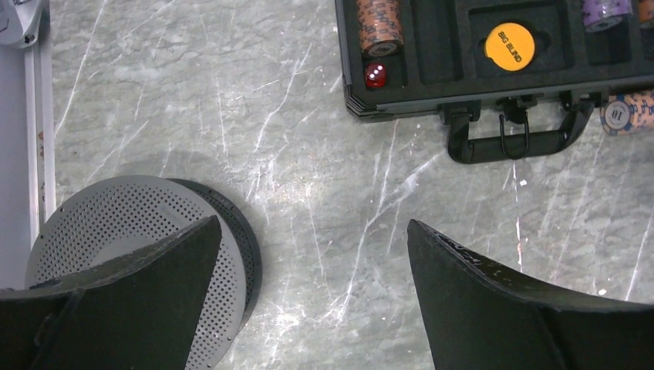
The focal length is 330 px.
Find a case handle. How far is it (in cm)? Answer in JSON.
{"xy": [530, 144], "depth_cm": 33.5}
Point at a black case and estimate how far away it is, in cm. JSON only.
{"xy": [587, 65], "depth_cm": 30.5}
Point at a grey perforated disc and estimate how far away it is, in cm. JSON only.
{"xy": [130, 210], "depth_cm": 29.5}
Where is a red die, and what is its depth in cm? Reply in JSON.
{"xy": [375, 71], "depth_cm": 31.6}
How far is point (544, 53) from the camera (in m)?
0.319
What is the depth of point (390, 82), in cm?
33.1
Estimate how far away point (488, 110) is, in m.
0.352
